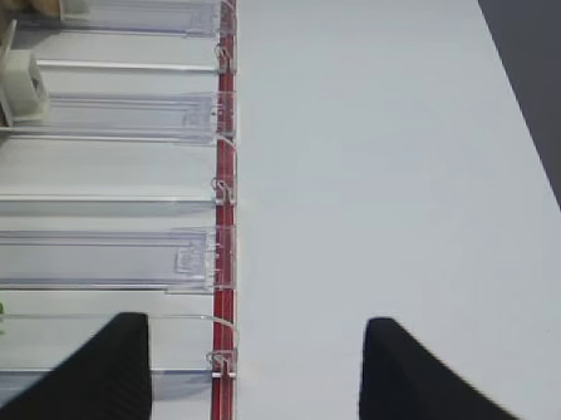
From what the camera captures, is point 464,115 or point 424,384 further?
point 464,115

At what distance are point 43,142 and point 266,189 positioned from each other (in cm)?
13.4

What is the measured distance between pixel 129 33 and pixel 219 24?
0.210 ft

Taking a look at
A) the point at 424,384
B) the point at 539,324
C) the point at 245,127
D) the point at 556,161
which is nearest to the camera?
the point at 424,384

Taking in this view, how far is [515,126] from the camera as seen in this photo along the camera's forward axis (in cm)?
39.6

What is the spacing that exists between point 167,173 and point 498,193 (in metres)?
0.191

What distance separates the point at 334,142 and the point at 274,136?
0.121ft

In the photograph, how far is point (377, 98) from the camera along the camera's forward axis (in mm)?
403

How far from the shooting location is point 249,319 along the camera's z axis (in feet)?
0.955

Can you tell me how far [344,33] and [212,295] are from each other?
23.8 centimetres

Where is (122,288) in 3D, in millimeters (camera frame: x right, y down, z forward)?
(-77, 39, 297)

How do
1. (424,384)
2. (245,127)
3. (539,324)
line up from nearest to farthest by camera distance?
(424,384)
(539,324)
(245,127)

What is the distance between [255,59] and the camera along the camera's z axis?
419 mm

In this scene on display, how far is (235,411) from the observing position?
26.0 centimetres

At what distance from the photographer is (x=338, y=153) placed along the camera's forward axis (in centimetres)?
36.8

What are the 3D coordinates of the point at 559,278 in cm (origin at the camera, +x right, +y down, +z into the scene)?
(14.4, 3.6, 32.2)

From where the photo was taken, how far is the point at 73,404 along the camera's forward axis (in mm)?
82

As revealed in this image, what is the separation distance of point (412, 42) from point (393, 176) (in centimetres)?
13.5

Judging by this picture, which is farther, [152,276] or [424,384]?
[152,276]

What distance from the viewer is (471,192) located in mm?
356

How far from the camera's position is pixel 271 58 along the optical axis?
42.1cm

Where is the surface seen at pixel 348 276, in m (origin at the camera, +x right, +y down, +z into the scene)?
(0.034, 0.034, 0.311)

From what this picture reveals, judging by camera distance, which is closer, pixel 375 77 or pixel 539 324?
pixel 539 324
